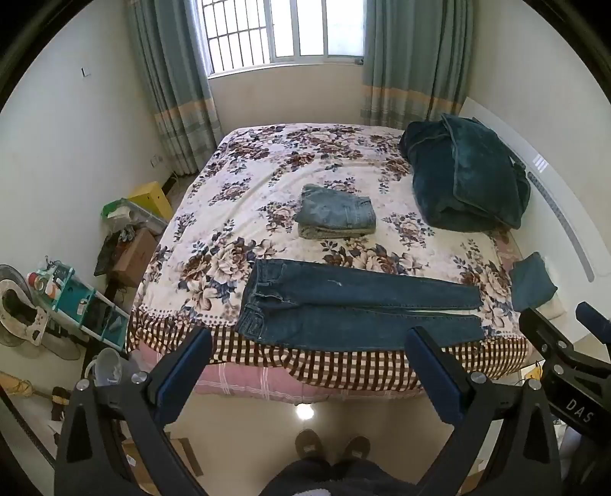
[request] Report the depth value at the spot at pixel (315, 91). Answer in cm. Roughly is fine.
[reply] about 160 centimeters
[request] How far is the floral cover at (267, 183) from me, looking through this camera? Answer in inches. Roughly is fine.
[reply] about 47 inches
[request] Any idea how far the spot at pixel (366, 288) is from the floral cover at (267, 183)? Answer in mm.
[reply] about 763 millimeters
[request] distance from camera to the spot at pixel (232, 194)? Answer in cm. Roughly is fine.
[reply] about 115 centimeters
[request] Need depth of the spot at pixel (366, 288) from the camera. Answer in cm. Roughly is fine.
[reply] about 82 centimeters
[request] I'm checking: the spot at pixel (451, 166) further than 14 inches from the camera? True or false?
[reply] true
